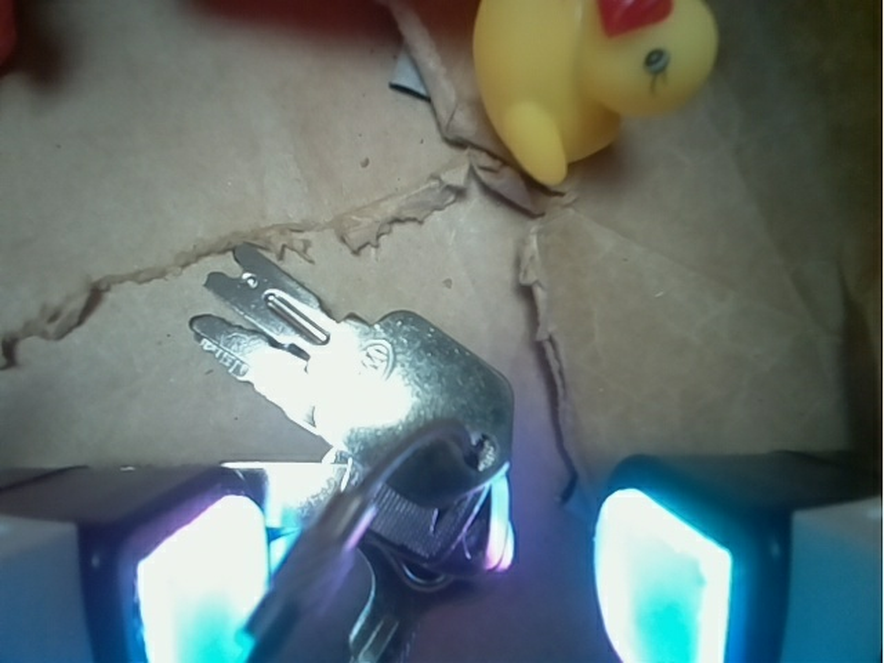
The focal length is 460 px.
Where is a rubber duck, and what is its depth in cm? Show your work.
Position in the image: (567, 68)
Edges: (479, 92), (695, 92)
Apparent span = 695 - 479 = 216 px
True span ≈ 2.8 cm
Distance = focal length · true span / apparent span = 460 · 2.8 / 216 = 6.0 cm
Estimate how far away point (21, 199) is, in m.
0.065
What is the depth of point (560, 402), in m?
0.077
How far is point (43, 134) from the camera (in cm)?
6.6
